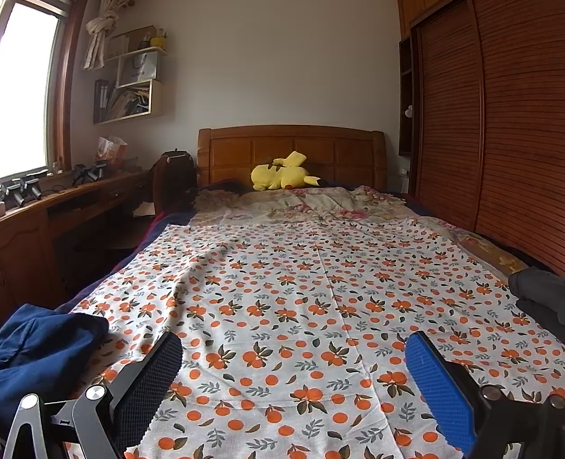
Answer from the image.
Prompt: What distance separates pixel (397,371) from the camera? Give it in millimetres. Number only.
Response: 364

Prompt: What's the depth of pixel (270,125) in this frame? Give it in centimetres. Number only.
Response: 206.8

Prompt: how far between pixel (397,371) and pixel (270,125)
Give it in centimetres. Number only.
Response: 201.9

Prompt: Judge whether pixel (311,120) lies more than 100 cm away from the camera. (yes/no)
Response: yes

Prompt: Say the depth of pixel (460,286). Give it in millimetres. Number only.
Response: 647

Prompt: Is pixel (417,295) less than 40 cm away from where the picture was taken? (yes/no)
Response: no

